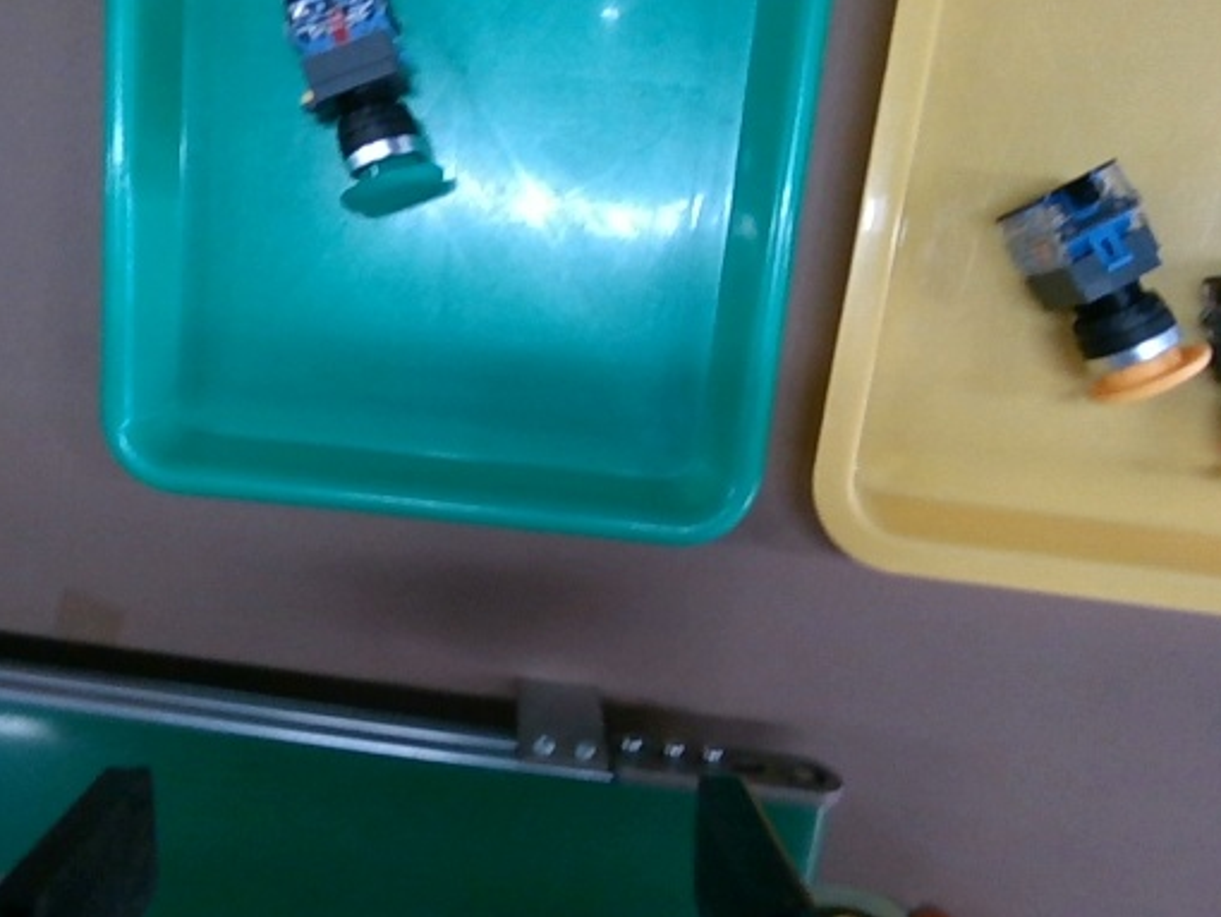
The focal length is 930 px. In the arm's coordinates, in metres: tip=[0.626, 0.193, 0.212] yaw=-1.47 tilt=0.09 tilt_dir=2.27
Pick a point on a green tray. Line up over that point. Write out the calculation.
Green tray: pixel (441, 460)
Spot straight below the gripper: (497, 533)
Error right in the image: about -0.024 m
Error up in the image: about 0.025 m
Image right, in the arm's axes = (cos(yaw), sin(yaw)) = (cos(-1.47), sin(-1.47)) = (0.101, -0.995)
Image up, in the arm's axes = (-sin(yaw), cos(yaw)) = (0.995, 0.101)
Move = error right * image right + error up * image up = -0.024 * (0.101, -0.995) + 0.025 * (0.995, 0.101) = (0.022, 0.026) m
Target = tip + move = (0.626, 0.193) + (0.022, 0.026) = (0.648, 0.219) m
Distance to move = sqrt(0.022^2 + 0.026^2) = 0.034 m
Already lined up (within 0.02 m)? 0.034 >= 0.02, so no
